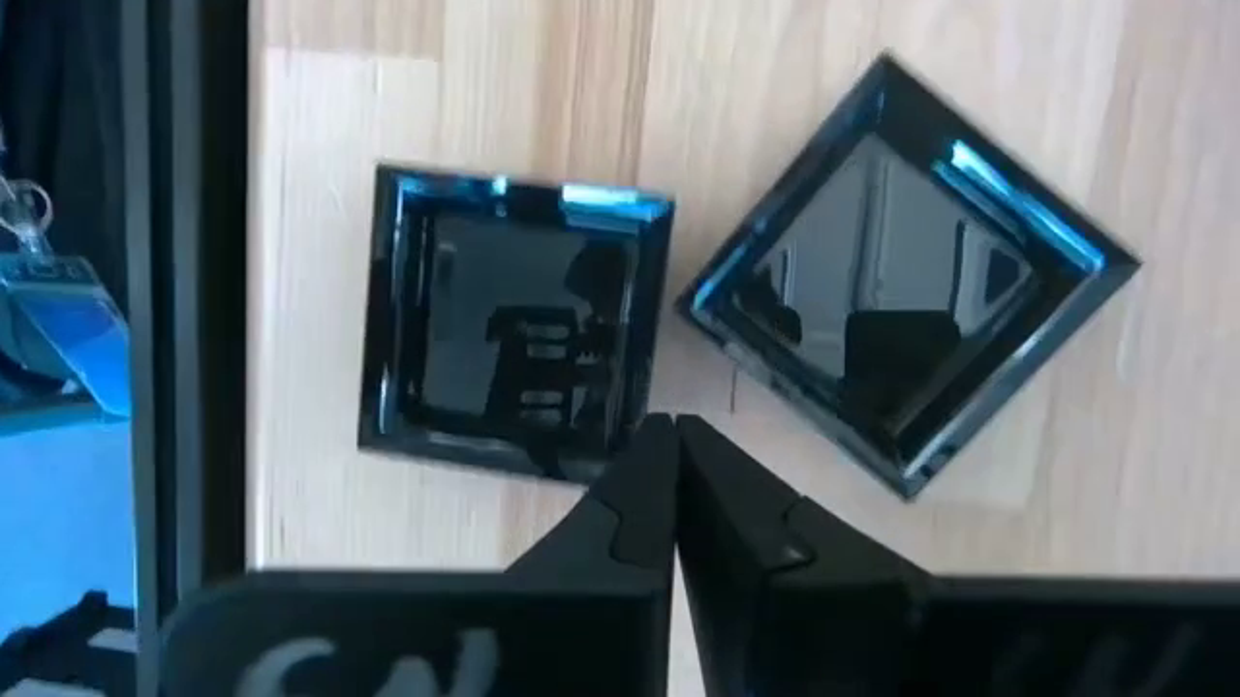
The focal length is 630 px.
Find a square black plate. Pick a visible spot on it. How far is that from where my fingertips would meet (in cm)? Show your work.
Where the fingertips would meet: at (676, 452), depth ≈ 10.9 cm
Square black plate: at (911, 272), depth ≈ 13.5 cm
Forward = object depth - fingertip depth = 13.5 - 10.9 = 2.6 cm
Right of the fingertips ≈ 5.3 cm
Down from the fingertips ≈ -3.4 cm
Total distance = √(forward² + right² + down²) = √(2.6² + 5.3² + (-3.4)²) = 6.8 cm
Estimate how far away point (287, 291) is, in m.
0.164
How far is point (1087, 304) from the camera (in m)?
0.129
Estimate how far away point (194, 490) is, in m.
0.160
